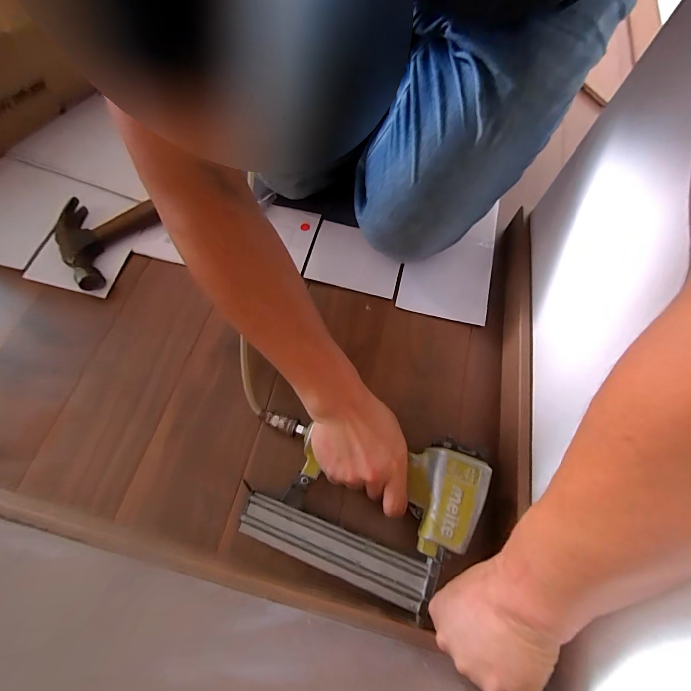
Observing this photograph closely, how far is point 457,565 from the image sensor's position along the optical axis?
33.7cm

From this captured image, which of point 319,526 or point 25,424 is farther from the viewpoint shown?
point 25,424

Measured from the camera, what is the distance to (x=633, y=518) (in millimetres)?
157

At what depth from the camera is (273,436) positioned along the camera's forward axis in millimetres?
432

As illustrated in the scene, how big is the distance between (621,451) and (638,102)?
0.359 meters

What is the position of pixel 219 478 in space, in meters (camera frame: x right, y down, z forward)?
(-0.152, 0.161, 0.420)

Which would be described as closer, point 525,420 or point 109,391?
point 525,420

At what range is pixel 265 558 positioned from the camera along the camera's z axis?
0.385 m

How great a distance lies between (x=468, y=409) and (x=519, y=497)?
0.120m

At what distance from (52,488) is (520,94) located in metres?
0.672

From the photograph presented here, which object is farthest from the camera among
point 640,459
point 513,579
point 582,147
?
point 582,147

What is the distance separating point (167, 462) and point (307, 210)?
41.1 cm

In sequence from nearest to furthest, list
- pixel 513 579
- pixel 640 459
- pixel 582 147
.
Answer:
pixel 640 459 → pixel 513 579 → pixel 582 147

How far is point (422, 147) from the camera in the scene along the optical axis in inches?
15.74

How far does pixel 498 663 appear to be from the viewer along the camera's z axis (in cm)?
24.3

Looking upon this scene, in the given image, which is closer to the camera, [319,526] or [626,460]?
[626,460]

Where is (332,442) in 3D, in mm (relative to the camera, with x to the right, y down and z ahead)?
(-13, 98, 349)

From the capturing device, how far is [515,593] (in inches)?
9.83

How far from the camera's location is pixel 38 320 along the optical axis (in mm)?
461

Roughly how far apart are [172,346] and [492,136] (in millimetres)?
467

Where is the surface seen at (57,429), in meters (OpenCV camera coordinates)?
(-0.352, 0.103, 0.426)

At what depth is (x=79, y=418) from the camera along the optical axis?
0.430m

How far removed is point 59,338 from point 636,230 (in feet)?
2.156
